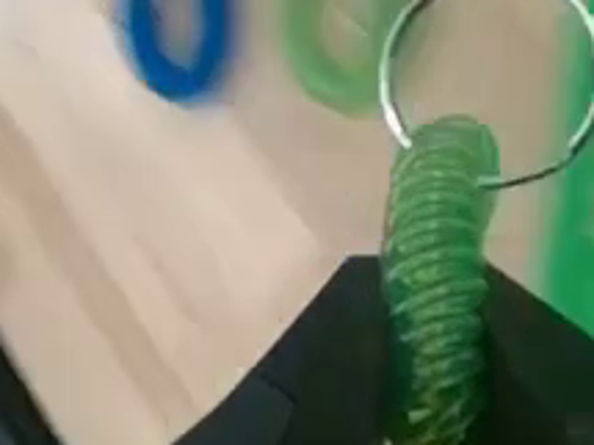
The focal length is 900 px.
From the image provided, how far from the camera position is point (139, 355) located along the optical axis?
343 millimetres

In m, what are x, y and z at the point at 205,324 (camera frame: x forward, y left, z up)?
(0.314, 0.031, -0.035)

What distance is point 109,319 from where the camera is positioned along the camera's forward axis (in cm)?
35.2

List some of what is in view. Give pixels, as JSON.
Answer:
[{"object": "green coiled ring", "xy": [435, 294]}]

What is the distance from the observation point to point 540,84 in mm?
213

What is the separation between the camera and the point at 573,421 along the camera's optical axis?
6.9cm

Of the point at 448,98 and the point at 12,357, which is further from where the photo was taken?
the point at 12,357

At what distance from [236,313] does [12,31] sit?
0.486ft

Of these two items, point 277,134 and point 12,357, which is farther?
point 12,357

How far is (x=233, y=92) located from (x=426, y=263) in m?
0.195

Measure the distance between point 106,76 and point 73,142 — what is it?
0.116 ft

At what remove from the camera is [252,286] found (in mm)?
295

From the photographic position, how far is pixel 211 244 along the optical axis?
0.993 ft

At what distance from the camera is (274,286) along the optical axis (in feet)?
0.945

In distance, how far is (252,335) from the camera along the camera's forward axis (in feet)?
0.984

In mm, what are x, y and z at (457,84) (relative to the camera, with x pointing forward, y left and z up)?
(228, -42, 36)

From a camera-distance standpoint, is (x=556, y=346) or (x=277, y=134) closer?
(x=556, y=346)

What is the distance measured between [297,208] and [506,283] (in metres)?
0.181
